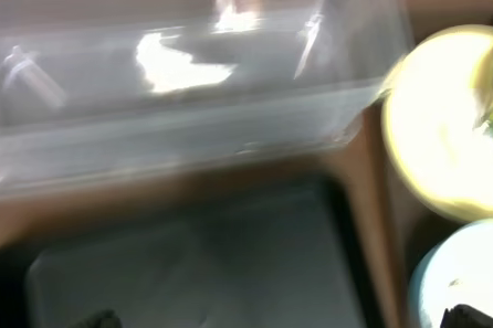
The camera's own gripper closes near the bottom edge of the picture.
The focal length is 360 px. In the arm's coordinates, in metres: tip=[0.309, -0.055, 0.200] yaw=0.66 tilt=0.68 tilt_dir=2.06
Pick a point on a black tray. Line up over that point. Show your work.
Black tray: pixel (231, 281)
Spot straight below the gripper: (245, 292)
Offset right in the image ≈ -0.011 m
Offset up in the image ≈ 0.009 m
Image right, in the arm's axes = (cos(yaw), sin(yaw)) = (cos(0.66), sin(0.66)) = (0.790, 0.613)
Image up, in the arm's axes = (-sin(yaw), cos(yaw)) = (-0.613, 0.790)
Move = offset right · image right + offset up · image up = -0.011 · (0.790, 0.613) + 0.009 · (-0.613, 0.790) = (-0.014, 0.000) m
New position = tip + move = (0.309, -0.055) + (-0.014, 0.000) = (0.295, -0.055) m
Distance to move = √((-0.014)² + 0.000²) = 0.014 m
Lined up before the move (within 0.02 m)? 0.014 < 0.02, so yes
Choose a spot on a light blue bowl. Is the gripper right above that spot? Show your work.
Light blue bowl: pixel (492, 243)
Spot straight below the gripper: (245, 292)
Offset right in the image ≈ 0.201 m
Offset up in the image ≈ 0.040 m
Image right, in the arm's axes = (cos(yaw), sin(yaw)) = (cos(0.66), sin(0.66)) = (0.790, 0.613)
Image up, in the arm's axes = (-sin(yaw), cos(yaw)) = (-0.613, 0.790)
Move = offset right · image right + offset up · image up = 0.201 · (0.790, 0.613) + 0.040 · (-0.613, 0.790) = (0.134, 0.155) m
New position = tip + move = (0.309, -0.055) + (0.134, 0.155) = (0.443, 0.100) m
Distance to move = √(0.134² + 0.155²) = 0.205 m
Lined up (within 0.02 m)? 0.205 ≥ 0.02, so no
